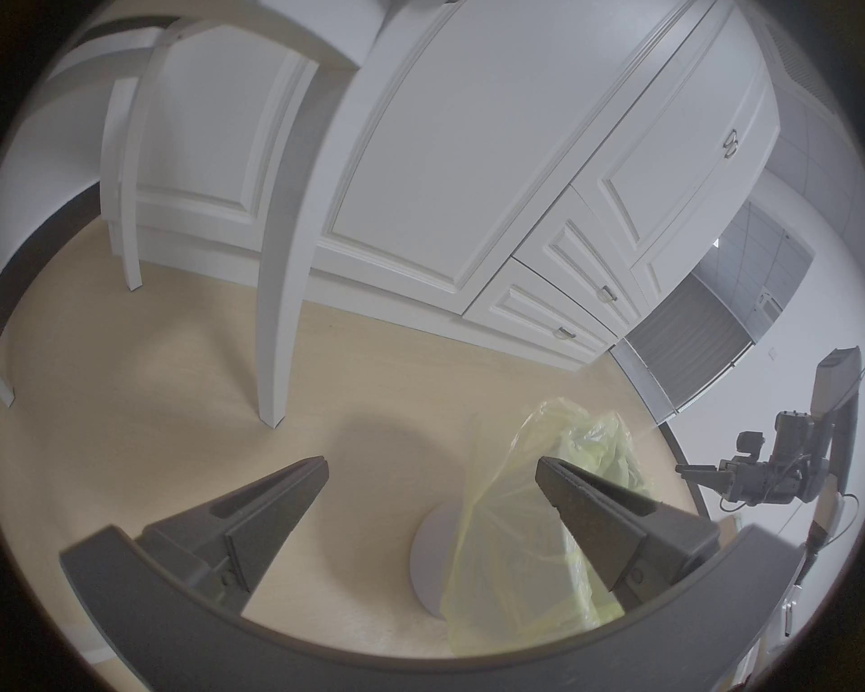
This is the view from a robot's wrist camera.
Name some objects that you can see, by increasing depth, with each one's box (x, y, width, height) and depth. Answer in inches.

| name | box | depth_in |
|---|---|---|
| white cabinet | [514, 187, 135, 150] | 17.6 |
| white cabinet | [464, 258, 152, 106] | 21.7 |

